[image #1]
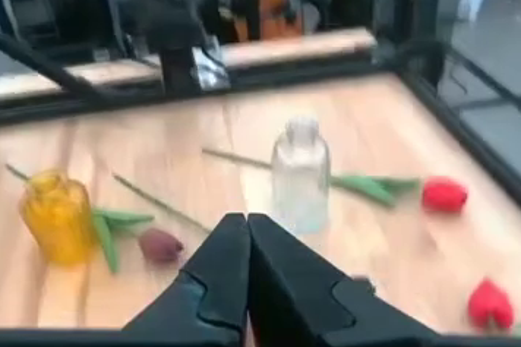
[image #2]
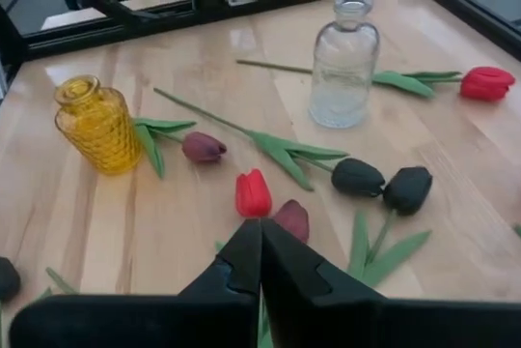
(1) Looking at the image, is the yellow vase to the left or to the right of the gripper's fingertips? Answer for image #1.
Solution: left
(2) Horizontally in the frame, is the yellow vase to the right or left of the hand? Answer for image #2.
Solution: left
